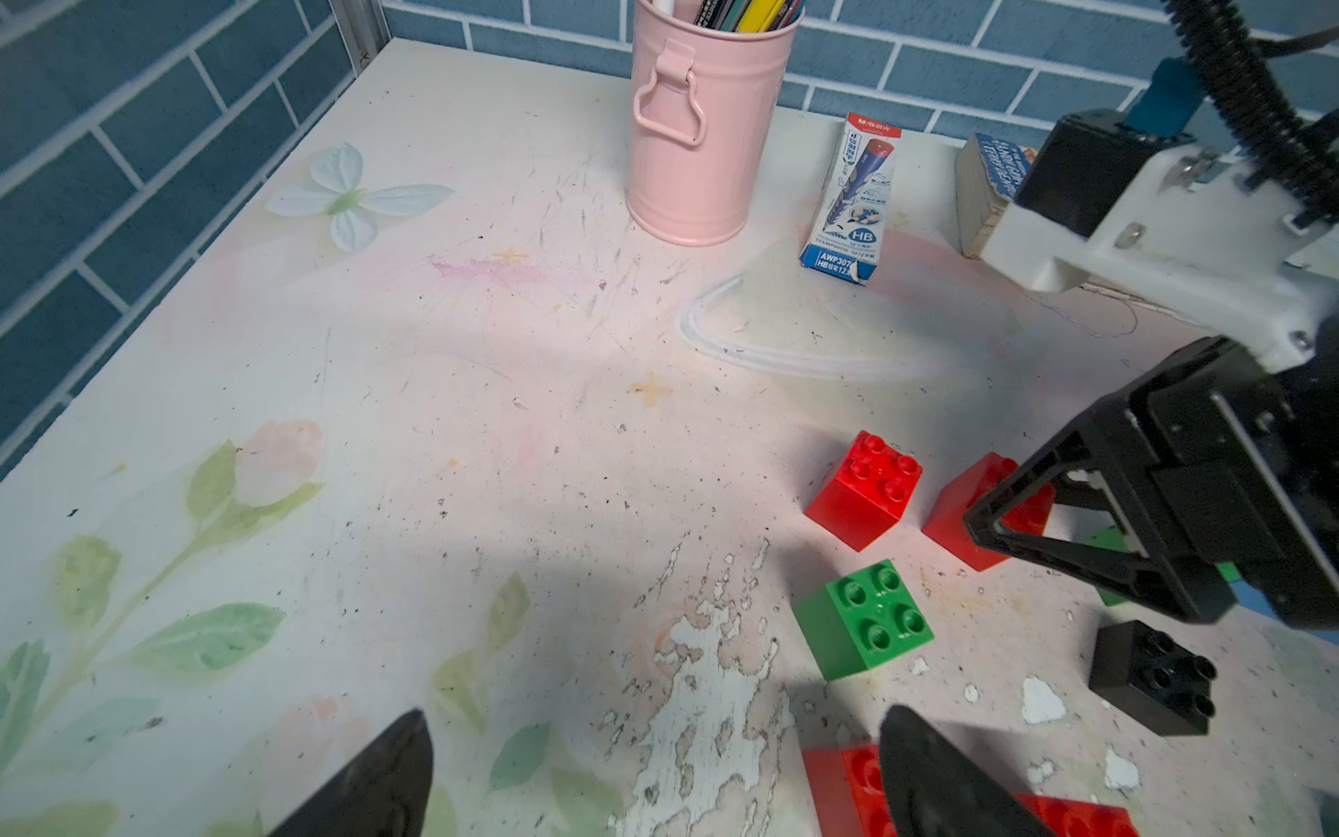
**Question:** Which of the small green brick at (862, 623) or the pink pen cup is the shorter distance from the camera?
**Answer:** small green brick

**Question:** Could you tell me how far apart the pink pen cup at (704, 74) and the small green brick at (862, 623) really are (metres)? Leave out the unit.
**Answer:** 0.268

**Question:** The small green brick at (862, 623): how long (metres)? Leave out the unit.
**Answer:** 0.047

